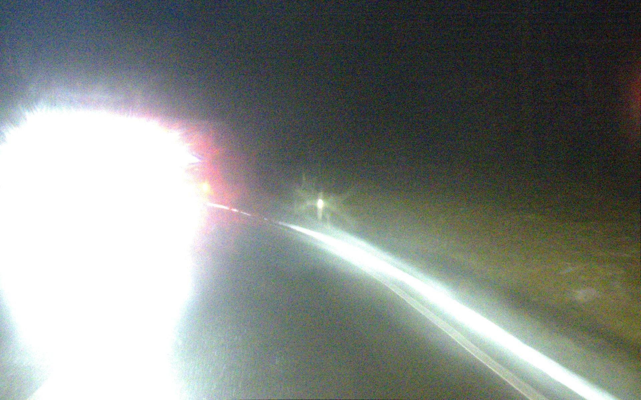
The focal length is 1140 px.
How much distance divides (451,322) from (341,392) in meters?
4.43

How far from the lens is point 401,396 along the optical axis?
8.40 meters

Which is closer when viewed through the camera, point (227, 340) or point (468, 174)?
point (227, 340)

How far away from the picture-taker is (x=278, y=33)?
54.4 m

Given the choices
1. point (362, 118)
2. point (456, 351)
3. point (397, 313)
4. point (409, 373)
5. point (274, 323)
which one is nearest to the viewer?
point (409, 373)

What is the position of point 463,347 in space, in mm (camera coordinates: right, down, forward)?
(1402, 1462, 11080)

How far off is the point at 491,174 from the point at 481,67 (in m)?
4.02

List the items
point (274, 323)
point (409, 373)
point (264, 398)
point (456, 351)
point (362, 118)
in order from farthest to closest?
point (362, 118) > point (274, 323) > point (456, 351) > point (409, 373) > point (264, 398)

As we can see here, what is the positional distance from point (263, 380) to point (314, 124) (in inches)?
1894

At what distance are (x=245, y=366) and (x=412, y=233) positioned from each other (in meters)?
17.0

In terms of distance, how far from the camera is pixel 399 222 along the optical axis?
94.9 ft

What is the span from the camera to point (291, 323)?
40.9 feet

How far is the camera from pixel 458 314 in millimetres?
13066

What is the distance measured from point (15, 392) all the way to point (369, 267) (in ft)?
41.6

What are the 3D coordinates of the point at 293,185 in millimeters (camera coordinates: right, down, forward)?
(-1151, -478, 52239)

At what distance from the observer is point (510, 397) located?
27.5ft

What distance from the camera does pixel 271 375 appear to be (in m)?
9.22

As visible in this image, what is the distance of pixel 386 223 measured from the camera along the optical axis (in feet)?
99.0

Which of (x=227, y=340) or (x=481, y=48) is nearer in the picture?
(x=227, y=340)

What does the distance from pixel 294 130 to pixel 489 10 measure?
31273 millimetres

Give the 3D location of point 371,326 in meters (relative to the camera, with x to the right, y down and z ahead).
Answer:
(0.58, 1.43, 12.55)

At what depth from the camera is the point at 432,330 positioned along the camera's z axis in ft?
39.3
